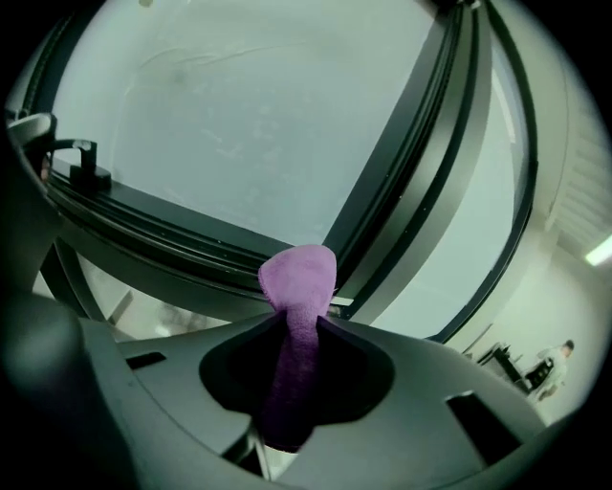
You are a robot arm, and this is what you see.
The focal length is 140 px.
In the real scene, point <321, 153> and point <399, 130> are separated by 9.9 cm, point to point.
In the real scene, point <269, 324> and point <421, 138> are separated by 21.5 cm, point to point.
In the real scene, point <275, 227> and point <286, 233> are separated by 1.7 cm, point to point.
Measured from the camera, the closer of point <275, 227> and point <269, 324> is point <269, 324>.
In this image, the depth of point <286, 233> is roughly 20.8 cm.
